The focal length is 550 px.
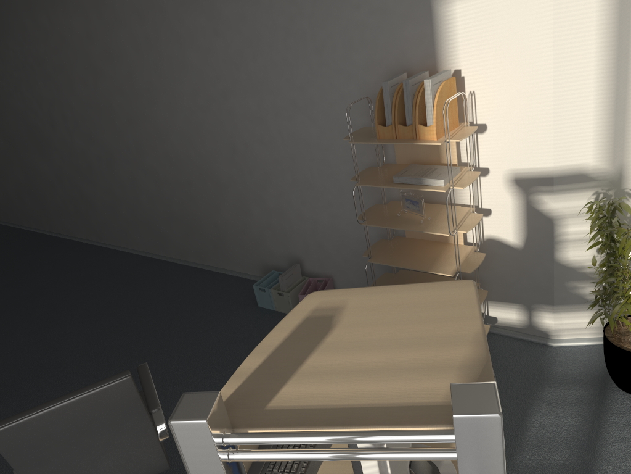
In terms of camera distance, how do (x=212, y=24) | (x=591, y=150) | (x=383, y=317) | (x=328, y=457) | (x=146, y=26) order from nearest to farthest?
(x=328, y=457) → (x=383, y=317) → (x=591, y=150) → (x=212, y=24) → (x=146, y=26)

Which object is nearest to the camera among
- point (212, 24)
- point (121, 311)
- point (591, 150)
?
point (591, 150)

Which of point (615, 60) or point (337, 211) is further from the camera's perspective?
point (337, 211)

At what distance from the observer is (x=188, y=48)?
401 centimetres

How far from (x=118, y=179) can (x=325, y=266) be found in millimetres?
2485

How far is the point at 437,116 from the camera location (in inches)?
106

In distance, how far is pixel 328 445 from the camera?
1.89 metres

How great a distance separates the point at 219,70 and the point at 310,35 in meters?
0.88

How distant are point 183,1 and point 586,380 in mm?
3520

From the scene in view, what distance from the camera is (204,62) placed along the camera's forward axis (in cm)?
397

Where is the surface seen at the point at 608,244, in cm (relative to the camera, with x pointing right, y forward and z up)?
(145, 271, -4)

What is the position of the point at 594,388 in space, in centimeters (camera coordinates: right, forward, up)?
(148, 290, -80)

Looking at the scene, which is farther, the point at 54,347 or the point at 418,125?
the point at 54,347

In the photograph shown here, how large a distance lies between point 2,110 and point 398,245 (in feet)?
16.9

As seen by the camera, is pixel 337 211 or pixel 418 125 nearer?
pixel 418 125

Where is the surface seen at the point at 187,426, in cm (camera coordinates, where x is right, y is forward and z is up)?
(-22, 92, -32)

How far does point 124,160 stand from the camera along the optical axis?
17.0ft

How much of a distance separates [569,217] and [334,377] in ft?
7.54

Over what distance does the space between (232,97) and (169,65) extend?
647 millimetres

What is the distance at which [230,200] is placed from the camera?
449 cm

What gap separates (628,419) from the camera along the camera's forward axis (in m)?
2.68

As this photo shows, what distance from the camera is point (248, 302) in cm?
440

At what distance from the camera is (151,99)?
178 inches
